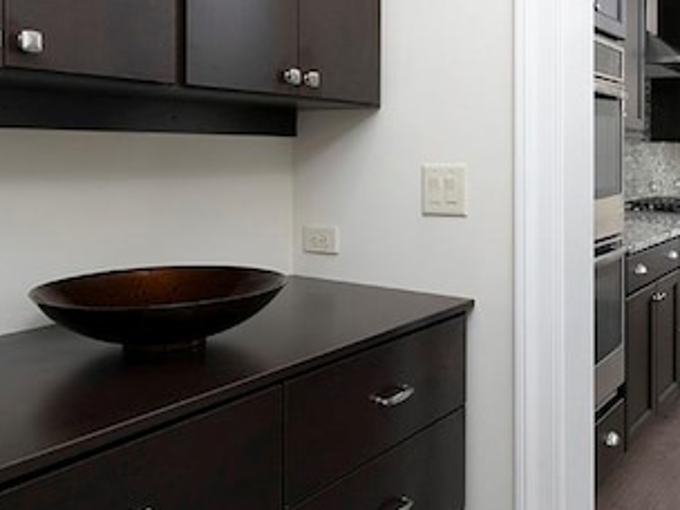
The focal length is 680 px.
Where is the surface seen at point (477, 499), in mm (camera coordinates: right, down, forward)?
(348, 593, 1742)

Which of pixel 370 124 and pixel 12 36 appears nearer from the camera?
pixel 12 36

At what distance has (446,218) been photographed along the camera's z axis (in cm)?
169

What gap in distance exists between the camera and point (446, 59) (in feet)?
5.37

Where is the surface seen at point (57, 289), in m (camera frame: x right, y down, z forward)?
(-0.52, 0.05, 1.48)

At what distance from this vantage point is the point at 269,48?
1503 millimetres

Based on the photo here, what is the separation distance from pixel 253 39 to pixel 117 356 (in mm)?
675

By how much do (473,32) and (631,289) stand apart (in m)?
1.47

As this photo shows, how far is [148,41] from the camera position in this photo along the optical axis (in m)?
1.33

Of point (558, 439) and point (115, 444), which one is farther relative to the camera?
point (558, 439)

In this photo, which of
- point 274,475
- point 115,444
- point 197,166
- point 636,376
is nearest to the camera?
point 115,444

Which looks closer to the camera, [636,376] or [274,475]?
[274,475]

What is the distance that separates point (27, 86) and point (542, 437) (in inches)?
51.2

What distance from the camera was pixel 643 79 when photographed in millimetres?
3216

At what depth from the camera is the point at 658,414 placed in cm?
315

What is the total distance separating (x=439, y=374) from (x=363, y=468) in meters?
0.29

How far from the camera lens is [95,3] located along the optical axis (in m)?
1.24

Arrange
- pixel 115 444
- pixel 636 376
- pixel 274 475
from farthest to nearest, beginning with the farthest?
1. pixel 636 376
2. pixel 274 475
3. pixel 115 444

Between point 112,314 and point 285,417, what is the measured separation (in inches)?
13.3

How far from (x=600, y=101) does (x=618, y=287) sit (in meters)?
0.70

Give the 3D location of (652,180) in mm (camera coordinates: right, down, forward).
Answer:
(2268, -526, 4635)

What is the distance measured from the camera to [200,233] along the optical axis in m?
1.89

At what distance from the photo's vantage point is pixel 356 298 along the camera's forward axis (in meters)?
1.77
